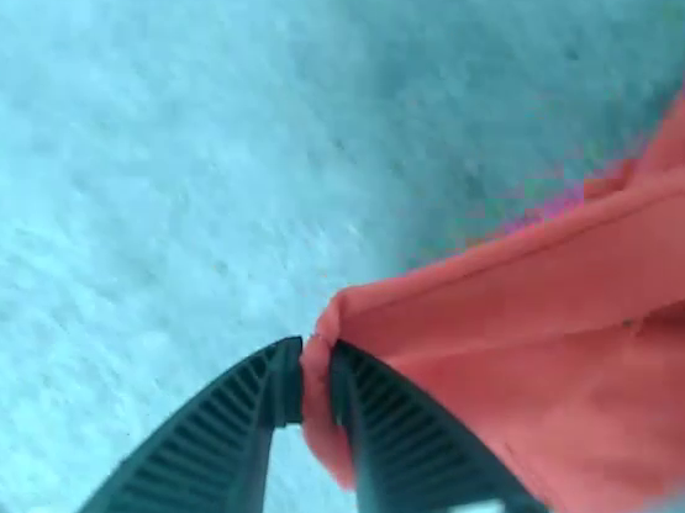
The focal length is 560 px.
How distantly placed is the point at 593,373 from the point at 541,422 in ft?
0.079

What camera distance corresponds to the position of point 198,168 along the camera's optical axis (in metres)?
0.229

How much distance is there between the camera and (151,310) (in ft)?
0.792

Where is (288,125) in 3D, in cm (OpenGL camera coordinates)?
(-2.1, 5.2, -21.9)

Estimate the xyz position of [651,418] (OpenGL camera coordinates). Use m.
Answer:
(0.102, -0.054, -0.185)

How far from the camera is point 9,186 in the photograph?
24.5cm

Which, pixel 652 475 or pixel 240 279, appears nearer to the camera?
pixel 652 475

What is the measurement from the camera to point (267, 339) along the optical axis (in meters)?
0.234

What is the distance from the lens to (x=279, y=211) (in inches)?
8.87

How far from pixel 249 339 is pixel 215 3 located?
5.31 inches

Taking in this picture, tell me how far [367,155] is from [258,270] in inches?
2.55

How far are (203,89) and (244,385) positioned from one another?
0.150 metres

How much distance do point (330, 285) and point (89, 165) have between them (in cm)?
11.4

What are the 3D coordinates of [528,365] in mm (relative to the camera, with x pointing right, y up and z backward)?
(62, -36, -185)

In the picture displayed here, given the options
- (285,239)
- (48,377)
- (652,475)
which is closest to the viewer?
(652,475)

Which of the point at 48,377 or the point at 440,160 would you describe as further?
the point at 48,377

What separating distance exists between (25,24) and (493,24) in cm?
18.9

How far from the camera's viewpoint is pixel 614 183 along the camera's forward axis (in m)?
0.199

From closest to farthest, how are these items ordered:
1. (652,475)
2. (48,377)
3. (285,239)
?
1. (652,475)
2. (285,239)
3. (48,377)

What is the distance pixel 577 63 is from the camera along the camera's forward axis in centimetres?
19.7

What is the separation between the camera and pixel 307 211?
22.3 centimetres

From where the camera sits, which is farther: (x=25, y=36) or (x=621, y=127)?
(x=25, y=36)

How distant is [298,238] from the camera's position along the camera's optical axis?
22.5cm
